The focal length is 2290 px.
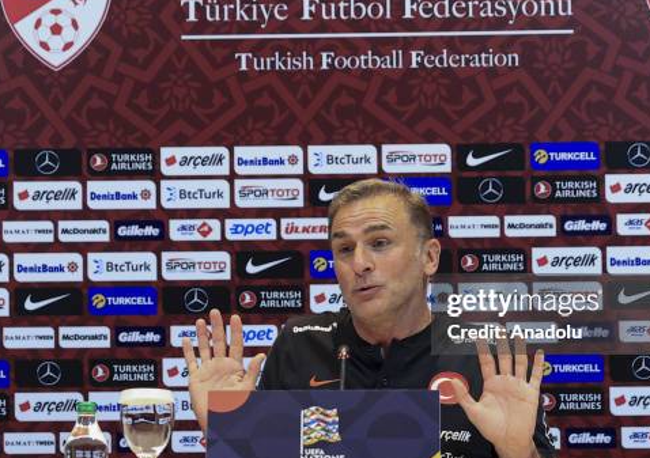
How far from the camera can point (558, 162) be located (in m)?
9.09

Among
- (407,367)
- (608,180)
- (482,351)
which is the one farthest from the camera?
(608,180)

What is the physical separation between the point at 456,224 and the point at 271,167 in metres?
0.77

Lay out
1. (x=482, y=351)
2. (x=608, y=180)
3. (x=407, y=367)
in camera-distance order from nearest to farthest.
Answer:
(x=482, y=351) → (x=407, y=367) → (x=608, y=180)

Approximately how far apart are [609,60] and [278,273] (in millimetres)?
1588

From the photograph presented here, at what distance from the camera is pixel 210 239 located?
9.16 meters

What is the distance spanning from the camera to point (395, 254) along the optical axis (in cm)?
574

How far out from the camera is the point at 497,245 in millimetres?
9101

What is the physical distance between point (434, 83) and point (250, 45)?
764 mm

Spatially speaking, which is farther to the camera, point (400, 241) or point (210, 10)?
point (210, 10)

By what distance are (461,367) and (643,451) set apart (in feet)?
11.6

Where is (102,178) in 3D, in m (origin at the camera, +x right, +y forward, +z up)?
(-0.89, 9.22, 0.20)

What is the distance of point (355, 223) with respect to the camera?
5.75 m

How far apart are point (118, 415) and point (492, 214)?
5.63 feet

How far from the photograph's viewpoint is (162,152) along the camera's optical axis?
9.21 metres

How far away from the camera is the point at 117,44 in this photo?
30.7 ft

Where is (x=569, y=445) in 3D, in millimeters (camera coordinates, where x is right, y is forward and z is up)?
(970, 9086, -859)

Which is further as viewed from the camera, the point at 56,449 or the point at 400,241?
the point at 56,449

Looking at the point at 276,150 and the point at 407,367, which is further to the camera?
the point at 276,150

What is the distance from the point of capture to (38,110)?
933 centimetres

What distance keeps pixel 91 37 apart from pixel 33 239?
2.86 ft

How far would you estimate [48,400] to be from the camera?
9.22m

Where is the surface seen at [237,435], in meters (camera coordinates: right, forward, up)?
(-0.15, 3.85, -0.35)
